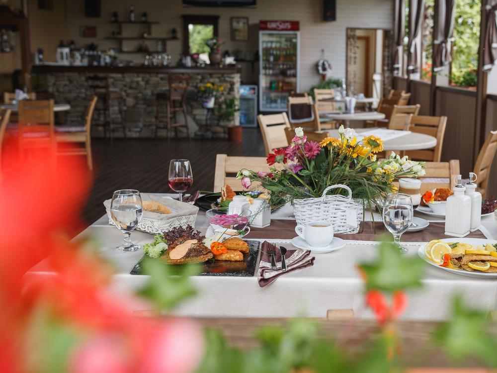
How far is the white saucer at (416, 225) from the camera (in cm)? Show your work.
Endpoints: (405, 231), (429, 222)
True size ≈ 9.3 cm
Apparent size = √((429 − 405)² + (231 − 222)²) = 26 px
Focal length ≈ 570 px
Depth = focal length × true size ÷ apparent size = 570 × 9.3 ÷ 26 = 203.9 cm
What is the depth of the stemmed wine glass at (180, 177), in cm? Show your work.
Endpoints: (180, 159), (180, 201)
True size ≈ 16.8 cm
Apparent size = 201 − 159 = 42 px
Depth = focal length × true size ÷ apparent size = 570 × 16.8 ÷ 42 = 228.0 cm
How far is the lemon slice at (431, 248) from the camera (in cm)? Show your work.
Endpoints: (434, 239), (430, 259)
True size ≈ 6.1 cm
Apparent size = √((434 − 430)² + (259 − 239)²) = 20 px
Depth = focal length × true size ÷ apparent size = 570 × 6.1 ÷ 20 = 173.8 cm
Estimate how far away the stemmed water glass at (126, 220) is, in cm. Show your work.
Endpoints: (126, 189), (126, 251)
True size ≈ 19.4 cm
Apparent size = 251 − 189 = 62 px
Depth = focal length × true size ÷ apparent size = 570 × 19.4 ÷ 62 = 178.4 cm
